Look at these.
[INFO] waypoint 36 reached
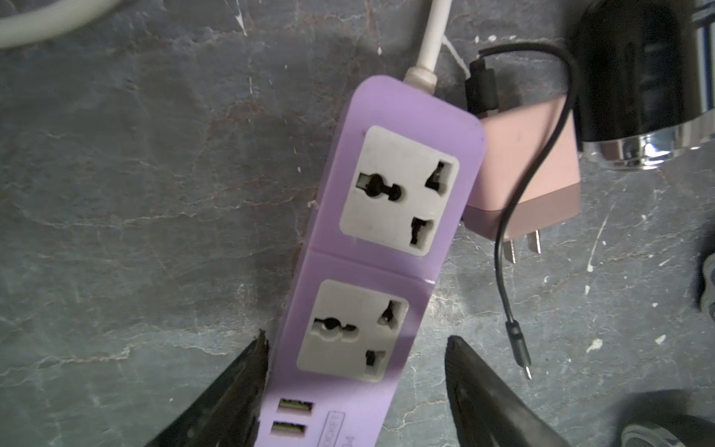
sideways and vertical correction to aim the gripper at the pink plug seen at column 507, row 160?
right 5.6 centimetres, up 6.3 centimetres

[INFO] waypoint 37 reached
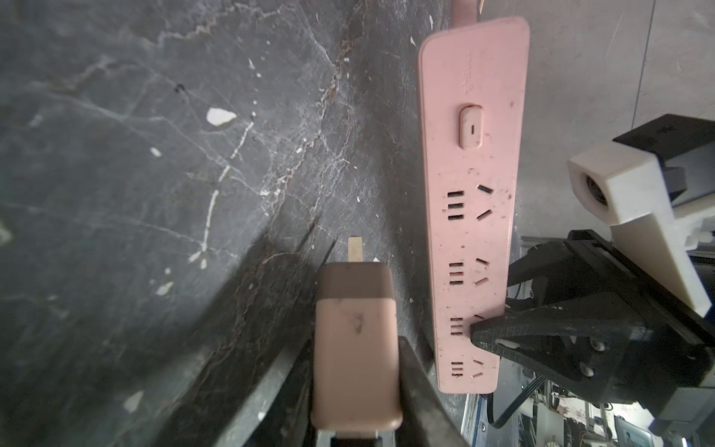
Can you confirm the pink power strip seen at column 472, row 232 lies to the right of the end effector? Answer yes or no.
yes

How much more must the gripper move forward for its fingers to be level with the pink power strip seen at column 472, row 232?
~4.9 centimetres

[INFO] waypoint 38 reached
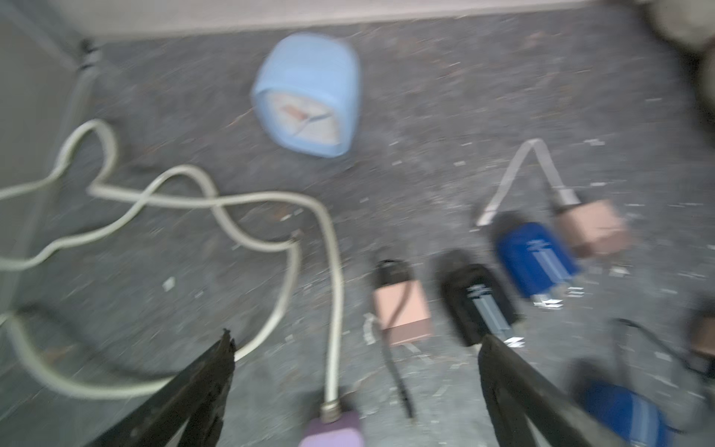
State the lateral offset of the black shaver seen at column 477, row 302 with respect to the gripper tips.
right 10.2 centimetres

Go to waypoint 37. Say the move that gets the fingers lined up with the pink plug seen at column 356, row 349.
right 0.0 centimetres, up 2.1 centimetres

